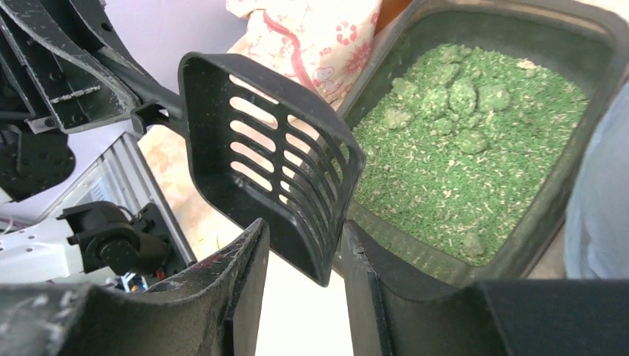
[request] Is the litter box at (x=564, y=33) closer to the image's left edge than to its right edge? Return JSON.
[reply] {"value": "no"}
[request] Which way should the camera turn, right or left, for the litter box at (x=564, y=33) to leave the frame before whatever is at the centre of the current view does? Return JSON.
[reply] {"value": "left"}
